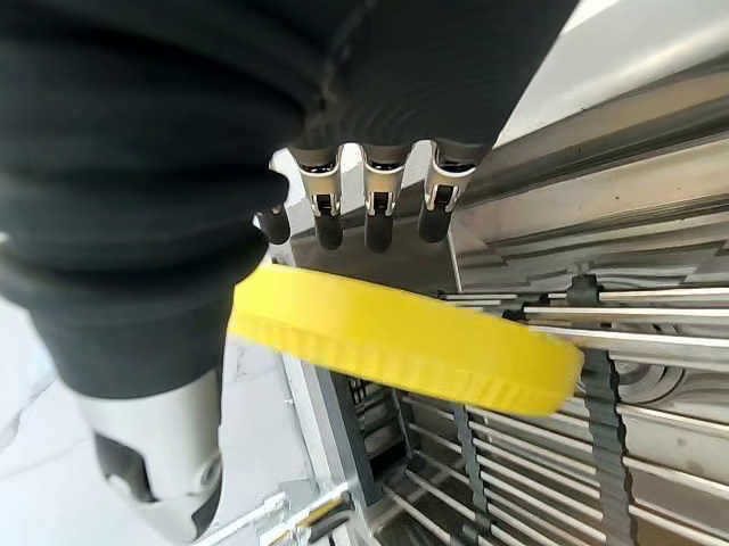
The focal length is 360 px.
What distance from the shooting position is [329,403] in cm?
39.5

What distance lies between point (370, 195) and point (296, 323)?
0.062 m

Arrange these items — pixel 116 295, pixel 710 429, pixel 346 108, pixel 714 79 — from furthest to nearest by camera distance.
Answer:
pixel 710 429
pixel 714 79
pixel 346 108
pixel 116 295

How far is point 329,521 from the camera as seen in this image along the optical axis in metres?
0.387

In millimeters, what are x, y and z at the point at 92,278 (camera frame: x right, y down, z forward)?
(-38, -2, 53)

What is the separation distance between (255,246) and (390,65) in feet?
0.133

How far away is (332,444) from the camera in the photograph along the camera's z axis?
1.542ft

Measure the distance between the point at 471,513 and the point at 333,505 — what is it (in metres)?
0.150

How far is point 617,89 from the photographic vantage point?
121 mm

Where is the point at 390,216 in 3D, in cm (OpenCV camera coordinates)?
(1.9, -3.4, 16.2)

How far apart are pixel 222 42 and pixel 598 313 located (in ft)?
0.686

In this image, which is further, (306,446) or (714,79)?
(306,446)

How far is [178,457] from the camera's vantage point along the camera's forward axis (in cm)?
7.4

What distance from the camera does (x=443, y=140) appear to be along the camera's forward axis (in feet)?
0.306

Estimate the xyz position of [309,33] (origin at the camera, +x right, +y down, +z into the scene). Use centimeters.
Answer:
(-0.6, -3.7, 5.2)

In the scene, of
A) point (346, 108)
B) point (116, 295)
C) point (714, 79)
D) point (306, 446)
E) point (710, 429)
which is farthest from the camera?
point (306, 446)

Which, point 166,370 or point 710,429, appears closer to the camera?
point 166,370

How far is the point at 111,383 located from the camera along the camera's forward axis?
6.3cm

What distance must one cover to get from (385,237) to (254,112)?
0.121 meters

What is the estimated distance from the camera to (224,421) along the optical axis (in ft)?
1.483

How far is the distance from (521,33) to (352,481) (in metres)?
0.435

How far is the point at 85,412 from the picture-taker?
2.70 inches
